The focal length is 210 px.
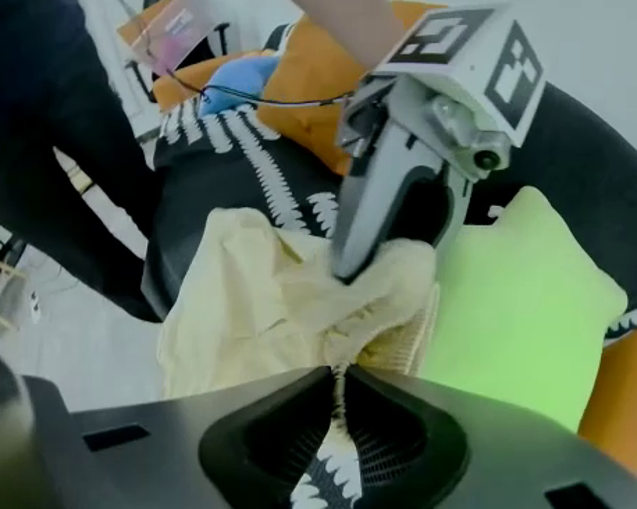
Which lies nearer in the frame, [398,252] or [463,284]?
[398,252]

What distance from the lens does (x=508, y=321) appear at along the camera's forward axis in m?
0.128

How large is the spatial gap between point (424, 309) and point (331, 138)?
0.360 meters

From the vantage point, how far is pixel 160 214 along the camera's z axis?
408 millimetres

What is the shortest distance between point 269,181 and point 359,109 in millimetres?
320

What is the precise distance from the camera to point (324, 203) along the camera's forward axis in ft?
1.155

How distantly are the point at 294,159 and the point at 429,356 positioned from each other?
1.493 feet

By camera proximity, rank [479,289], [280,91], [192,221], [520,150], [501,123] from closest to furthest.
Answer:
[501,123] → [479,289] → [520,150] → [192,221] → [280,91]

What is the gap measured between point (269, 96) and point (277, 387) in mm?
656

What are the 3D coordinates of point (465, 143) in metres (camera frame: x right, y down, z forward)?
(0.088, -0.069, 0.103)

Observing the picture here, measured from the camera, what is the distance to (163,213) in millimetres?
406

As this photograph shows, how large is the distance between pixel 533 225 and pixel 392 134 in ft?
0.706

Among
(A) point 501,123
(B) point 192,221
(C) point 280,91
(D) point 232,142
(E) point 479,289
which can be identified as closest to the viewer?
(A) point 501,123

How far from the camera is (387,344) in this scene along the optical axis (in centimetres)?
11.8

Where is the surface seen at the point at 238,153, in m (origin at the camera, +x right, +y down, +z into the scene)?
(-0.204, -0.254, 0.493)

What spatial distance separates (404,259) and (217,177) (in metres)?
0.459

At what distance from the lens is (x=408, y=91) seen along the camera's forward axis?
0.090m

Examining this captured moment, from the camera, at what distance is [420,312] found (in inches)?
4.68

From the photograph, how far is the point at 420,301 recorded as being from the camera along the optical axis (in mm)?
119

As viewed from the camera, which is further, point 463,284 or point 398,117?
point 463,284

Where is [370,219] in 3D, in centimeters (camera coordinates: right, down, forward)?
(2.9, -2.0, 11.4)

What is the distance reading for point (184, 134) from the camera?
0.568 m

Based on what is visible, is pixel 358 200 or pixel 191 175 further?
pixel 191 175
